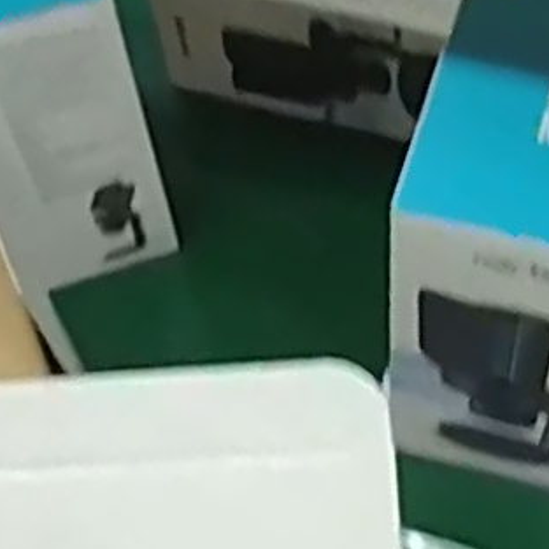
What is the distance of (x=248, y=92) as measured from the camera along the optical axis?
2.634ft

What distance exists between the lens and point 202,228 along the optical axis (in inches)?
34.59

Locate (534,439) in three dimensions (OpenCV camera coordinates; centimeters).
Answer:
(13.7, 8.6, 60.3)

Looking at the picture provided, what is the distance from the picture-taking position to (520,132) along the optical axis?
496 mm

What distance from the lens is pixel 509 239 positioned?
0.474 metres

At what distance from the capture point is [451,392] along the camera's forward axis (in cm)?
60.8

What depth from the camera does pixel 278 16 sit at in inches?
28.95

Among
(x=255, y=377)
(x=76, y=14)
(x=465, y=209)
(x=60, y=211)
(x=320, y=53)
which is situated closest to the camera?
(x=255, y=377)

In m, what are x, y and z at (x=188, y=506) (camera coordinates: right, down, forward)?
(-0.025, 0.067, 0.339)

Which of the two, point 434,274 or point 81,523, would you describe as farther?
point 434,274

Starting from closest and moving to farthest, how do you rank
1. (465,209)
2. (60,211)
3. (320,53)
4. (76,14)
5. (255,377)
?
(255,377) → (465,209) → (76,14) → (60,211) → (320,53)

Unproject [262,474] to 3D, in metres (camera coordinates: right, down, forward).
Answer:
(-0.003, 0.057, 0.334)

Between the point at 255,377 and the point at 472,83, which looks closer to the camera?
the point at 255,377

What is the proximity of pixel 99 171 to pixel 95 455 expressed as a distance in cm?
34.9

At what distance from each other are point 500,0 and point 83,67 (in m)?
0.220

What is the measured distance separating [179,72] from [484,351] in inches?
14.46

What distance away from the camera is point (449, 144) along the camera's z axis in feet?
1.622

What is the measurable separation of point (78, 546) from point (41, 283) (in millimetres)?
407

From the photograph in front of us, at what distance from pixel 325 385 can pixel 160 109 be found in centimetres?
56.3

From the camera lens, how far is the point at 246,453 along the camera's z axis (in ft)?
1.090

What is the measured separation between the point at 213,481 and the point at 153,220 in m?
0.413

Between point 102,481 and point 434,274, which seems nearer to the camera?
point 102,481

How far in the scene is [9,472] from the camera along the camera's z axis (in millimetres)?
337
